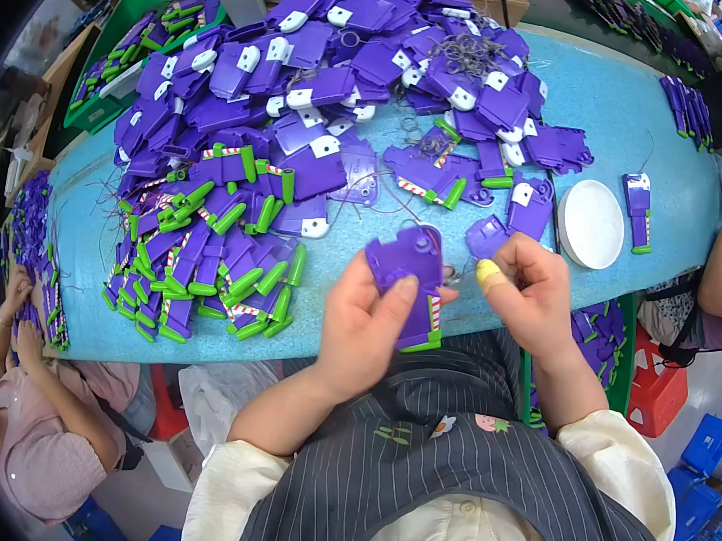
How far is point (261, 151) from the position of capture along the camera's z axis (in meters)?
0.267

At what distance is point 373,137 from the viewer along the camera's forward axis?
30.2 centimetres

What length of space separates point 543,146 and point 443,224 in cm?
15.5

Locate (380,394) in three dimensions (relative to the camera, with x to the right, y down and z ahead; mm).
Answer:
(22, 156, 348)

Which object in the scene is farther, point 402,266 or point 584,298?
point 584,298

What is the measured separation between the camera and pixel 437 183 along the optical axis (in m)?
0.284

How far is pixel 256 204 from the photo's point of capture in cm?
28.1

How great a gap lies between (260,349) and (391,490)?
214 millimetres

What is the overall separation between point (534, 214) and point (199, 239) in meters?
0.361

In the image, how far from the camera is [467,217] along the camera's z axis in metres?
0.301

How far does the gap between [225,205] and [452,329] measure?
0.888ft

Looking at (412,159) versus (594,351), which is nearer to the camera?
(412,159)

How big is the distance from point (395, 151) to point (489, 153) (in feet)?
0.349

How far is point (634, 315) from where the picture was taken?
0.497m

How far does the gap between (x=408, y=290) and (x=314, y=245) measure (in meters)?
0.139

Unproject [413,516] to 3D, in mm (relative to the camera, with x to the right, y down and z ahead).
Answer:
(34, 195, 169)

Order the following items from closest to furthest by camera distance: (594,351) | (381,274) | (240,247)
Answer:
(381,274), (240,247), (594,351)

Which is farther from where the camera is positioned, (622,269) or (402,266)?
(622,269)

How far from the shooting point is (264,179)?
268mm

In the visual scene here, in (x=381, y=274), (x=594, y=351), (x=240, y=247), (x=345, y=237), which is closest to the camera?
(x=381, y=274)

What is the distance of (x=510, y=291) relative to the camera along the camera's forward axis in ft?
0.627

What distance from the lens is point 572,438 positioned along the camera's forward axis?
22.4 cm

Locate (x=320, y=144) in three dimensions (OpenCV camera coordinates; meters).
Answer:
(-0.042, -0.123, 0.269)
